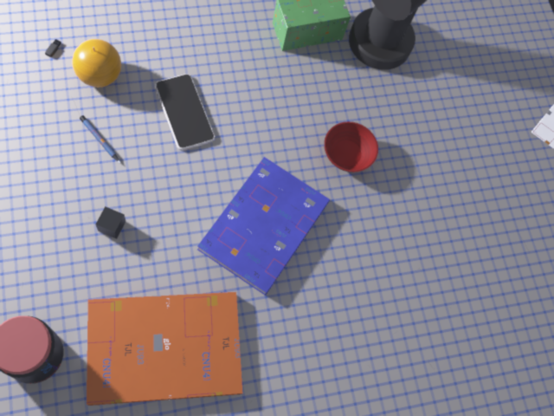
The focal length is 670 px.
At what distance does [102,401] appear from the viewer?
3.329 ft

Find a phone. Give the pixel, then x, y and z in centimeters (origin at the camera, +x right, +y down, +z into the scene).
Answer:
(184, 112), at (-16.7, -17.3, 121.5)

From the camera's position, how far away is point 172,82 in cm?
123.4

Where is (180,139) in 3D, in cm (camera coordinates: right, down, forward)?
(-17.1, -12.1, 119.5)

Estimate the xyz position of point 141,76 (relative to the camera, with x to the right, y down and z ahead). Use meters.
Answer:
(-0.249, -0.242, 1.239)

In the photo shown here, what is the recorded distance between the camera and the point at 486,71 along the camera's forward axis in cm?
134.1

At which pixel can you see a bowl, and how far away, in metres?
(351,146), 1.238 metres

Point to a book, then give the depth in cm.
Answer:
[163, 347], 105.4 cm

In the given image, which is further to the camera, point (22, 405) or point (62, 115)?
point (62, 115)

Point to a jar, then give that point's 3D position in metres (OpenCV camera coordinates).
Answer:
(29,349), at (-0.348, 0.199, 0.948)

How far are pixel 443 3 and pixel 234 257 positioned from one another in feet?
2.320

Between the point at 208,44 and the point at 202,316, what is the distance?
0.526m

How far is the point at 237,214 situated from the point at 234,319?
0.588 feet

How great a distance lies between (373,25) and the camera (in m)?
1.253

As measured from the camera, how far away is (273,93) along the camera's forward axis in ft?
4.141

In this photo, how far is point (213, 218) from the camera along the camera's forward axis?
1159 mm

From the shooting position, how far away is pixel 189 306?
1082 mm

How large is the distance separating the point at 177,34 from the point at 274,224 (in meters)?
0.424

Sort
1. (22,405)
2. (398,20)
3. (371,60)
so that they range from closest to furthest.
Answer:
1. (22,405)
2. (398,20)
3. (371,60)

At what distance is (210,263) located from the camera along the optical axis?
1.130 metres
